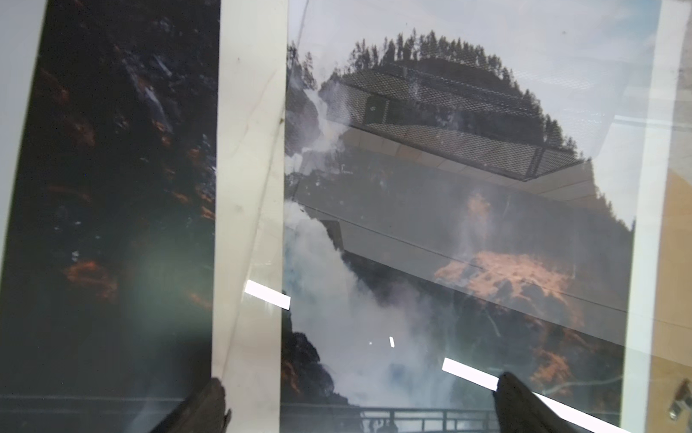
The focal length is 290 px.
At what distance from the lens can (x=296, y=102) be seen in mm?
122

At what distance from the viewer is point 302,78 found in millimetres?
123

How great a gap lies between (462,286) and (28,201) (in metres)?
0.167

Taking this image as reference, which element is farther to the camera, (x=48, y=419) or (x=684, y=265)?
(x=684, y=265)

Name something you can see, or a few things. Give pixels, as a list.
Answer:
- clear sheet (445,161)

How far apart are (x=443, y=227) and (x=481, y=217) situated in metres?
0.020

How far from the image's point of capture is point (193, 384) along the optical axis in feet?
0.355

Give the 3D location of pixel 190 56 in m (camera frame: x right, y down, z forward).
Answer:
(-0.059, -0.057, 0.115)

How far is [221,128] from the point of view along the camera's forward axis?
0.115 m

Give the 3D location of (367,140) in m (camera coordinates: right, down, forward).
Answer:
(0.010, -0.031, 0.127)

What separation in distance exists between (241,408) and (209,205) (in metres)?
0.074

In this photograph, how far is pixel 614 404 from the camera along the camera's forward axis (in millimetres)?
141

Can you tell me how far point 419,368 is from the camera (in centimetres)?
12.3

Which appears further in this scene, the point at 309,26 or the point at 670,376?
the point at 670,376

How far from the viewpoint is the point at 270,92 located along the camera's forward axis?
0.393 feet

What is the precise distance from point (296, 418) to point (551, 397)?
0.403ft

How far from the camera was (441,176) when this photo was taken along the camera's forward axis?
0.133 m
